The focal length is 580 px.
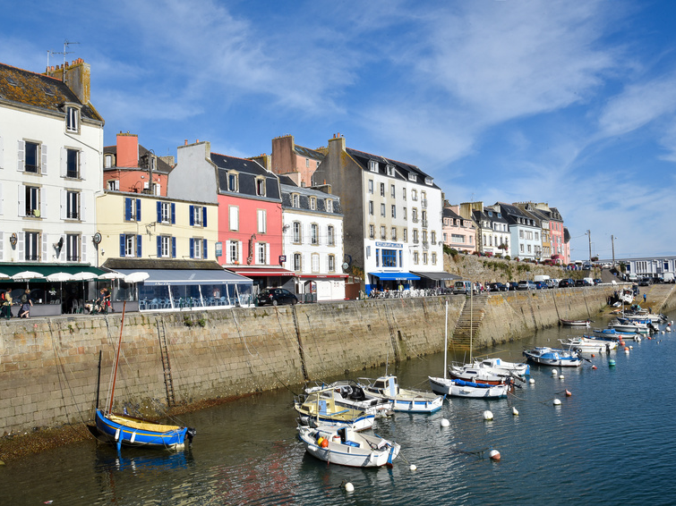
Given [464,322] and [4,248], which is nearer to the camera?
[4,248]

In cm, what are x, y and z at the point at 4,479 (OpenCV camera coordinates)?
(-1113, 756, 1931)

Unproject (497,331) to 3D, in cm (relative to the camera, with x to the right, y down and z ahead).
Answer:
(1461, 718, 5286)

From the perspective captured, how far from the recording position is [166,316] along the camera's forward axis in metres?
29.0

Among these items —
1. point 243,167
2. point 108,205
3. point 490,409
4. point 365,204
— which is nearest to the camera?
point 490,409

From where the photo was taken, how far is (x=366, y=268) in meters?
56.3

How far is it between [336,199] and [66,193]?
985 inches

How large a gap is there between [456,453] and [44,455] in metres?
15.6

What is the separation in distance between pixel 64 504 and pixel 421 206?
51.8 metres

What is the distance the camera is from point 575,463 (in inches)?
845

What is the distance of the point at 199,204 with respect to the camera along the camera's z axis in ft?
132

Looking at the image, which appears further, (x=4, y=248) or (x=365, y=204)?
(x=365, y=204)

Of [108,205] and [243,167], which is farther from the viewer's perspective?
[243,167]

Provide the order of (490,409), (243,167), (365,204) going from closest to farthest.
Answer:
(490,409), (243,167), (365,204)

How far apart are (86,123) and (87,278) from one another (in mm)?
11036

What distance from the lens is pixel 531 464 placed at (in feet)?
70.1

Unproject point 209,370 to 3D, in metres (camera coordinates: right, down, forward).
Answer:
(-6.59, 6.02, 29.58)

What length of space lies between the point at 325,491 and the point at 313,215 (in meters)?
32.8

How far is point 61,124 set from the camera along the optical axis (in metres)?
34.7

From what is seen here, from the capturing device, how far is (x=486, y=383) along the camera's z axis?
31.9 meters

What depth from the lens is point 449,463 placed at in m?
21.6

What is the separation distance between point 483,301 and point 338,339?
19575mm

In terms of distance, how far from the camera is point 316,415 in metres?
25.2
